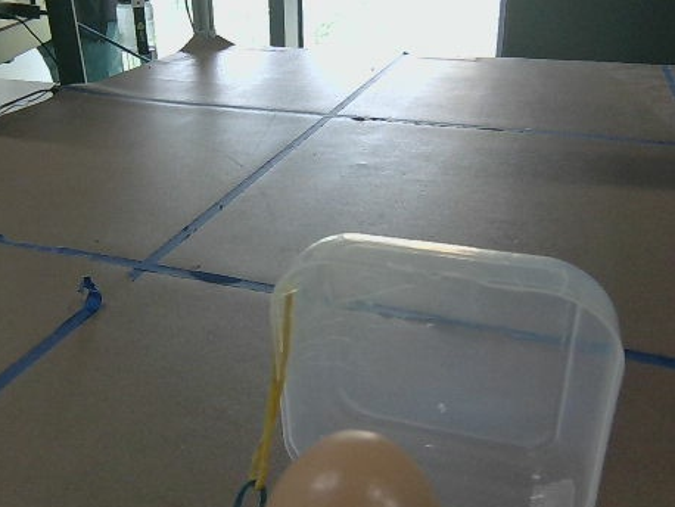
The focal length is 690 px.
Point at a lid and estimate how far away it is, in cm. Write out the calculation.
Position in the image: (478, 357)
Opposite edges: (291, 344), (612, 412)
Span in the image = √((612 - 291)² + (412 - 344)²) = 328 px
Physical span ≈ 10.2 cm
Depth = focal length × physical span / span in the image = 690 × 10.2 / 328 = 21.5 cm
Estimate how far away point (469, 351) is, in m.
0.217
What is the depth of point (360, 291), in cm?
20.9
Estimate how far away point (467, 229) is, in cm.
53.9
